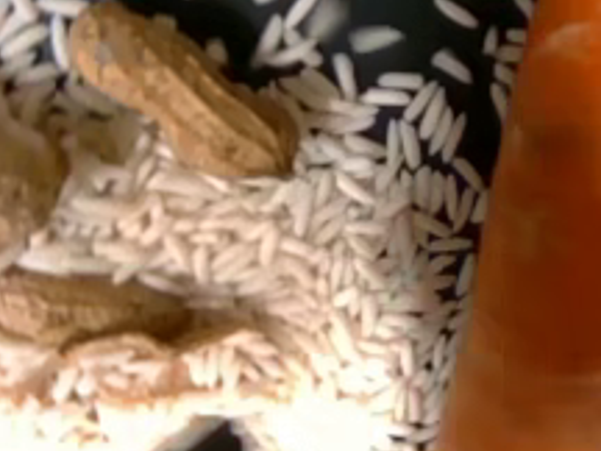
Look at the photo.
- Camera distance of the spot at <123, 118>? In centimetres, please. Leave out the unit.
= 11.6
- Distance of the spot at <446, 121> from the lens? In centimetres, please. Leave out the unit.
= 11.9
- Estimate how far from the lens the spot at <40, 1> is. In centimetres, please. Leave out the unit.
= 11.2
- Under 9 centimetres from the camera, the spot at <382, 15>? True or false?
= false
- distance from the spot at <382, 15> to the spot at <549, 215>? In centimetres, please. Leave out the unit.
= 3.3
